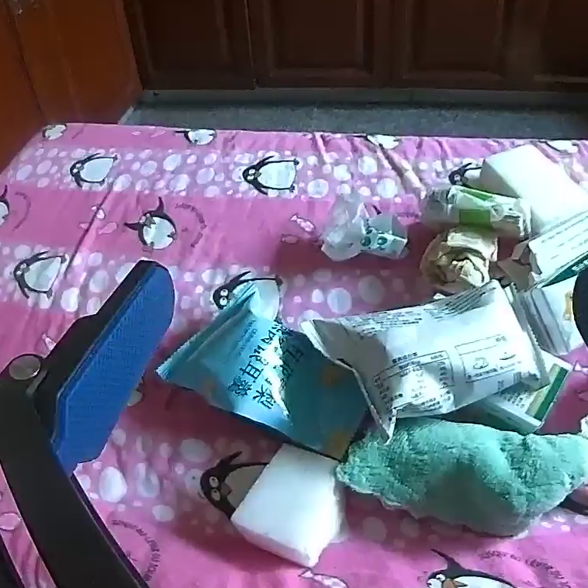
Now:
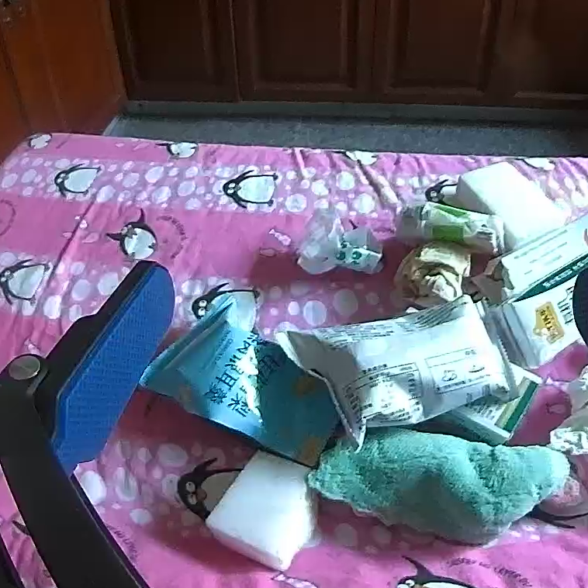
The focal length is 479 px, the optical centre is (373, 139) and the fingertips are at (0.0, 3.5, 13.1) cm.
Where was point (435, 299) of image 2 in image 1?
[463, 284]
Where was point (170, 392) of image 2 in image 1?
[192, 385]
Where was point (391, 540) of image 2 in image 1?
[420, 533]
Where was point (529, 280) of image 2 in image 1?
[557, 264]
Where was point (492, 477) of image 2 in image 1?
[524, 467]
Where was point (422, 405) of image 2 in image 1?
[453, 394]
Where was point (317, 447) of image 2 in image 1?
[345, 439]
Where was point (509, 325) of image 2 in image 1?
[538, 310]
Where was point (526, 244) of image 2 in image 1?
[553, 228]
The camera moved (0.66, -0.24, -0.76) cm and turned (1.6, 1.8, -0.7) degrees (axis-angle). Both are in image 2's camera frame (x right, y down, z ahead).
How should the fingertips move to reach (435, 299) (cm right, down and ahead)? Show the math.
Same point in image 1: (463, 284)
Lens distortion: too large to triangulate
Depth ≈ 31.1 cm
Right of the camera ≈ 4.2 cm
Down from the camera ≈ 10.8 cm
Offset = (right, down, depth) - fingertips = (4.2, 10.8, 31.1) - (0.0, 3.5, 13.1) = (4.2, 7.3, 18.0) cm
Would the fingertips close on that exact spot? no
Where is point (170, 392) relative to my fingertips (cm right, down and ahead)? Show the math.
Same point in image 1: (192, 385)
Lens distortion: too large to triangulate
Depth ≈ 23.8 cm
Right of the camera ≈ -12.1 cm
Down from the camera ≈ 15.1 cm
Offset = (right, down, depth) - fingertips = (-12.1, 15.1, 23.8) - (0.0, 3.5, 13.1) = (-12.1, 11.6, 10.7) cm
Would the fingertips close on that exact spot? no
